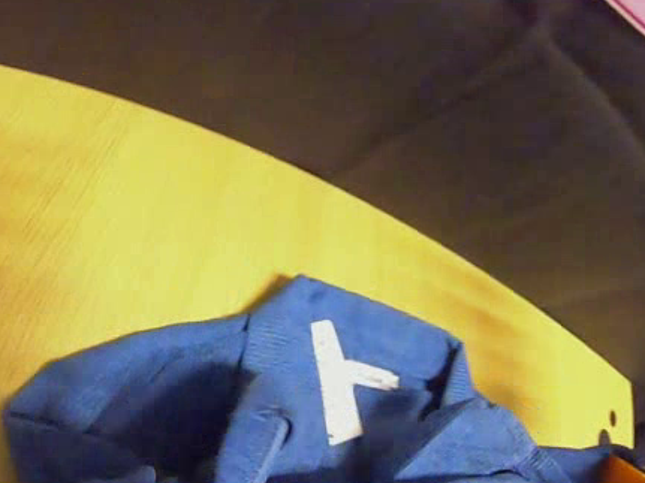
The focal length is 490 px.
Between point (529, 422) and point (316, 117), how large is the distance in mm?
376

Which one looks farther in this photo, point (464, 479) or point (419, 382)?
point (419, 382)

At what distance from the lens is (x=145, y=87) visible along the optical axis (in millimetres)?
337

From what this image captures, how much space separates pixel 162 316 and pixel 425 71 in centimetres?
25.5

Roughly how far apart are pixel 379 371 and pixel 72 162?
0.281 meters

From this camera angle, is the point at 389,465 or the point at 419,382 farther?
the point at 419,382

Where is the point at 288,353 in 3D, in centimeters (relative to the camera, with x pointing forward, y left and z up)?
(29.7, 2.1, -8.0)

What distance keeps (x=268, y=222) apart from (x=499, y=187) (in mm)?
196

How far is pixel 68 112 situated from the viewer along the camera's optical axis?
32.9cm

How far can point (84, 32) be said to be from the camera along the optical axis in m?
0.287

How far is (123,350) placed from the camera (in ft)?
0.781

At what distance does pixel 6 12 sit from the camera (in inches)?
10.34

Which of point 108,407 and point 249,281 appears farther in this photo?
point 249,281

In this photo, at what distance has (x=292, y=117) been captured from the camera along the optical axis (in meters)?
0.356

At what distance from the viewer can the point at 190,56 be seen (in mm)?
308

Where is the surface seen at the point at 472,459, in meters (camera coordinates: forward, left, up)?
(0.307, -0.122, -0.163)

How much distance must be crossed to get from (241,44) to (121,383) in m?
0.257

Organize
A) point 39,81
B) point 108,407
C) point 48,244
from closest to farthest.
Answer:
point 108,407
point 48,244
point 39,81

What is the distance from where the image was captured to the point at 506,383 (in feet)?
1.431

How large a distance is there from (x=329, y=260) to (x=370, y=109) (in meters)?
0.135

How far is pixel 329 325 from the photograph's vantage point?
329 mm

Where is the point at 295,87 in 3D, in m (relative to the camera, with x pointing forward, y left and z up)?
(0.329, 0.010, 0.124)

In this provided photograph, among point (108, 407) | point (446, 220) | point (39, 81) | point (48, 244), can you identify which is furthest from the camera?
point (446, 220)
